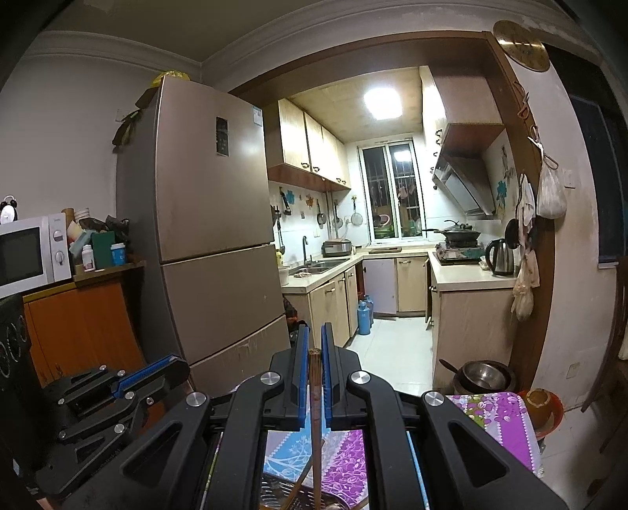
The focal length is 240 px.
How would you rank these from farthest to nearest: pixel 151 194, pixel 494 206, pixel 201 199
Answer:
pixel 494 206 → pixel 201 199 → pixel 151 194

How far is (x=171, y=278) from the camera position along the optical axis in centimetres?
65.9

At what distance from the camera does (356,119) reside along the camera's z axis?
229.4 cm

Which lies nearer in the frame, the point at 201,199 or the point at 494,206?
the point at 201,199

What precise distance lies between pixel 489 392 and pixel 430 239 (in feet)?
7.676

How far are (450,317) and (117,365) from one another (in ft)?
5.217

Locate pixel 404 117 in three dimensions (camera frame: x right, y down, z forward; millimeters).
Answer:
(1039, -1696, 2226)

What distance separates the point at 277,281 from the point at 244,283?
8.52 inches

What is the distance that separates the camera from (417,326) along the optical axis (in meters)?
2.412

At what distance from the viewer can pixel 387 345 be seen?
7.070ft

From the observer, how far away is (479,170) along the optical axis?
144.4 centimetres

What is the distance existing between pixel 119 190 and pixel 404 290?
2761mm

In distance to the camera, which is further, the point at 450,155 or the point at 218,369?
the point at 450,155

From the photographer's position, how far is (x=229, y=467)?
0.040 metres

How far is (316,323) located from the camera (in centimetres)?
162.1

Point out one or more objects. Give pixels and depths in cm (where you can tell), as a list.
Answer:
- metal bowl [484, 377]: 99.7 cm
- tall fridge [212, 220]: 79.3 cm
- microwave [27, 255]
- orange cabinet [78, 334]
- brown bowl [539, 400]

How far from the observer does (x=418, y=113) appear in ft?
6.805

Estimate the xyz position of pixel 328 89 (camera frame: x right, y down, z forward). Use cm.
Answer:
(13.2, -149.9, 163.3)
